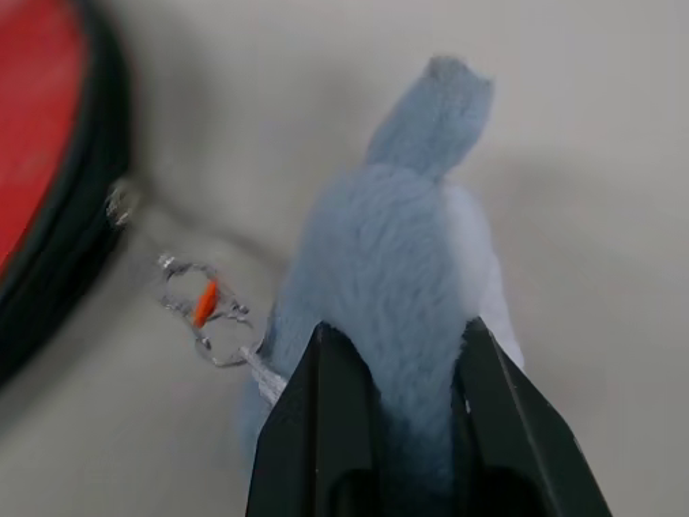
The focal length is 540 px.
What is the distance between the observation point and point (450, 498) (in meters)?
0.064

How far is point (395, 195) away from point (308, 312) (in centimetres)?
2.3

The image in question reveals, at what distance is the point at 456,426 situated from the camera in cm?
6.5

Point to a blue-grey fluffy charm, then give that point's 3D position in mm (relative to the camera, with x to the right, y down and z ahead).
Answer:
(409, 218), at (9, -6, 77)

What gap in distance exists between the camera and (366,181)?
87 mm

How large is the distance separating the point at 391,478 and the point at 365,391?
1.1 cm

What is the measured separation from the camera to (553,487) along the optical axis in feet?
0.192

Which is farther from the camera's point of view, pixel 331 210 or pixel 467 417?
pixel 331 210

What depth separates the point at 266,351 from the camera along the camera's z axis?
0.362 feet

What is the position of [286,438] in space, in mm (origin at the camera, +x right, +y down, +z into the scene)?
(-7, 21, 63)

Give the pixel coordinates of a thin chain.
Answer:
(204, 308)

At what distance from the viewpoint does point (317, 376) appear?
0.069m

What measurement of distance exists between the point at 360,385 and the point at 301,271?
30 mm

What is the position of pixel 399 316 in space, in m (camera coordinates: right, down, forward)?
(0.007, 0.007, 0.070)

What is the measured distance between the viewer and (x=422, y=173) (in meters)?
0.091

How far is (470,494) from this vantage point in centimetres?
6.1

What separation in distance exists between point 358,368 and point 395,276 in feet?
0.043
